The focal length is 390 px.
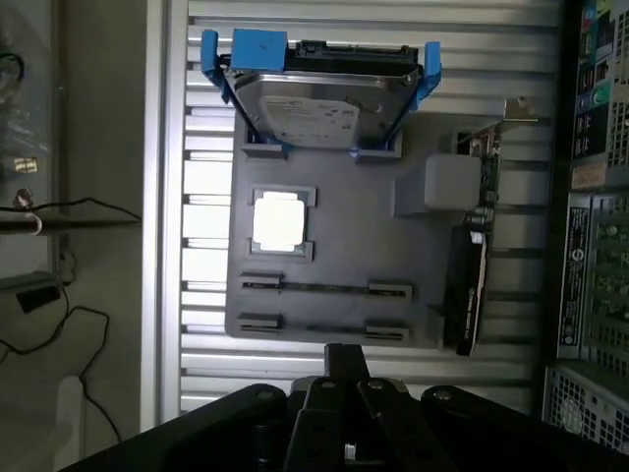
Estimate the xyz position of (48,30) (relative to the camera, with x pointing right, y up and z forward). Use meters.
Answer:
(-0.730, 0.577, 1.054)

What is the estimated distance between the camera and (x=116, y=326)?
1.22 m

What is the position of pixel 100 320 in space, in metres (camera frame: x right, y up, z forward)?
(-0.676, -0.253, 1.218)

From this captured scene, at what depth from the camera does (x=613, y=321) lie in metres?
0.29

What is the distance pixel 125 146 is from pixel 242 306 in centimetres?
103.2

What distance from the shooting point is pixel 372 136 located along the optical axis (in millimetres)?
288

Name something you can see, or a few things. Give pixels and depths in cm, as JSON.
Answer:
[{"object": "grey tray", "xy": [333, 211], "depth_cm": 33.9}]

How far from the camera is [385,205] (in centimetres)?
33.8

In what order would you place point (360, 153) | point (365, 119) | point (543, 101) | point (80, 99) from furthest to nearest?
point (80, 99) > point (543, 101) > point (360, 153) > point (365, 119)

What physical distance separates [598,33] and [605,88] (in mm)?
47

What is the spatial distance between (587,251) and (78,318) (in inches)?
53.16

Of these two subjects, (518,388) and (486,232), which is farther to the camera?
(518,388)

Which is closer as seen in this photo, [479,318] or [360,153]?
[479,318]

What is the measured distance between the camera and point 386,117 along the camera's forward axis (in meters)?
0.24

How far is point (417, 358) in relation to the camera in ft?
1.15

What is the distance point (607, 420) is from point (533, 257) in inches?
5.29

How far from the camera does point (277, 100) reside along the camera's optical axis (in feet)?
0.73

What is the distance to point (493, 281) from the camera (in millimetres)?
347
